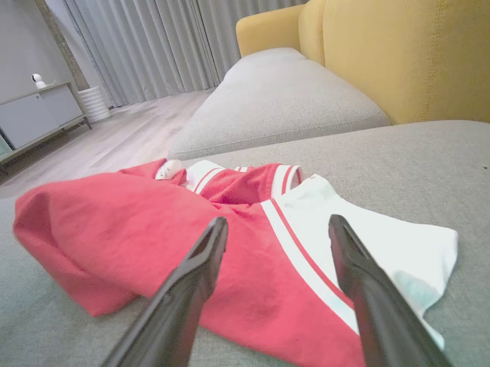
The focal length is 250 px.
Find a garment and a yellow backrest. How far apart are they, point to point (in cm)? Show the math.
Garment: pixel (109, 227), depth ≈ 18.5 cm
Yellow backrest: pixel (449, 59), depth ≈ 45.0 cm
Difference in the image plane ≈ 52.8 cm
Depth difference = 45.0 − 18.5 = 26.5 cm
Straight-line distance = √(difference in the image plane² + depth difference²) = √(52.8² + 26.5²) = 59.1 cm
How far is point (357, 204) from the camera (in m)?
0.24
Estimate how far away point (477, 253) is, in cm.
17.7
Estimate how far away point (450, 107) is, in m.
0.50
